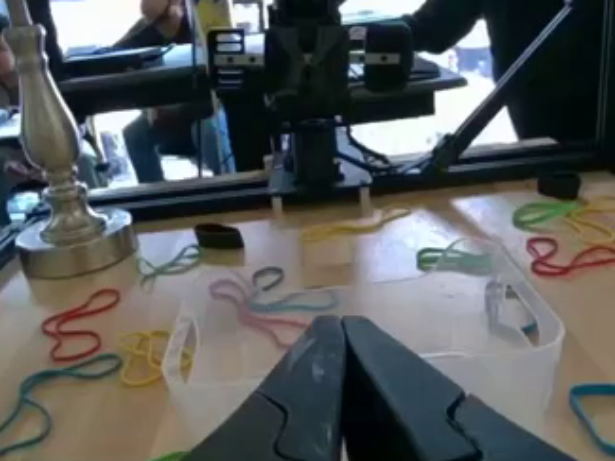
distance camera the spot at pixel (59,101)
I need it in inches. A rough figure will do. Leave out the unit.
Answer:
24
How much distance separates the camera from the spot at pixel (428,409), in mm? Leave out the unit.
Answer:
71
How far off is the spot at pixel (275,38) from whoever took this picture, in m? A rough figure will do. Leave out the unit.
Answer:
0.55
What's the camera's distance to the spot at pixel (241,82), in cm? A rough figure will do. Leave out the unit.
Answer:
57
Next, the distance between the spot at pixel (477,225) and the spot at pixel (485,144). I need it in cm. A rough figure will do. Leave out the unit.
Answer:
23
